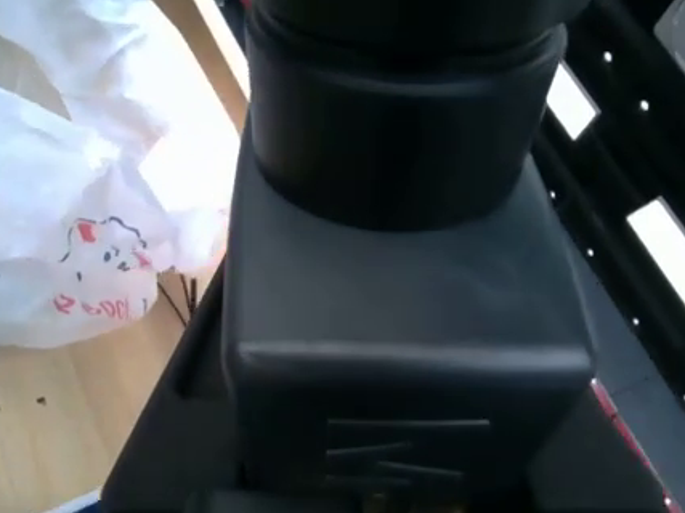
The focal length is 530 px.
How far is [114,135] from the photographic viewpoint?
1.319 feet

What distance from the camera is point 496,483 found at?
0.07 metres

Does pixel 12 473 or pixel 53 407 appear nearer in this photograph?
pixel 12 473

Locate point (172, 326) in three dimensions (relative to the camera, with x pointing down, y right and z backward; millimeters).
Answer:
(63, -154, -461)

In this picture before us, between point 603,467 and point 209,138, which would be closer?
point 603,467

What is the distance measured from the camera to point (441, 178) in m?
0.06

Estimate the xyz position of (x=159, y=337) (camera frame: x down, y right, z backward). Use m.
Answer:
(0.067, -0.151, -0.421)

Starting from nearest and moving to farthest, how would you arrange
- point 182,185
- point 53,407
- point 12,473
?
point 12,473, point 53,407, point 182,185

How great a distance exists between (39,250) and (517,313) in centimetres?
19.5

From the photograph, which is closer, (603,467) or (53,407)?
(603,467)

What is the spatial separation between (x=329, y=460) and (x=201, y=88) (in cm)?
38.2

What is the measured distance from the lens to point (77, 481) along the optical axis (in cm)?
24.2

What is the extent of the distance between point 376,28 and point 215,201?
0.33 m

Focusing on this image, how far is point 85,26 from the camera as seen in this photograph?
381mm

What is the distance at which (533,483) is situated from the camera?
69 millimetres

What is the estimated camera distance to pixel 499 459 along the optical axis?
0.07 m

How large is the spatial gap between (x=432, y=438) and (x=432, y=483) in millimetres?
12

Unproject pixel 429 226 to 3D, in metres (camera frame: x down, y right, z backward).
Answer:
(-0.003, 0.010, -0.063)

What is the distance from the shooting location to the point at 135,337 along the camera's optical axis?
0.38 m

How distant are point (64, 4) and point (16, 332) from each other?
0.875ft

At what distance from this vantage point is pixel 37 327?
0.741ft

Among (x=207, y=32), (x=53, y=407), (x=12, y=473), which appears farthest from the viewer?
(x=207, y=32)

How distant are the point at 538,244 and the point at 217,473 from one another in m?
0.05
